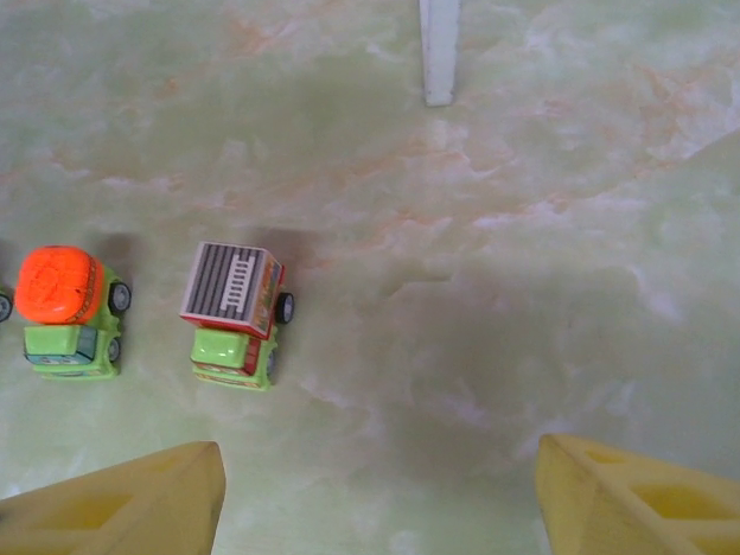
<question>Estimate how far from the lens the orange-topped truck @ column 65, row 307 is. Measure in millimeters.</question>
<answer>It's about 168 millimeters away.</answer>
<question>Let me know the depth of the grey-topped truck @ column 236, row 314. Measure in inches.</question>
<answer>Approximately 6.2 inches.</answer>
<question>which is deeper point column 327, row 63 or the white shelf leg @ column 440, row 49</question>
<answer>That's point column 327, row 63.</answer>
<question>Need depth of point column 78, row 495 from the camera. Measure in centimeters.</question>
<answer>It's roughly 6.7 centimeters from the lens.</answer>
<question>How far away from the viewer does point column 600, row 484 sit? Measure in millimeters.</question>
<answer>The camera is 70 millimeters from point column 600, row 484.</answer>
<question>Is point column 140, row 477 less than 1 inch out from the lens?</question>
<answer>nope</answer>
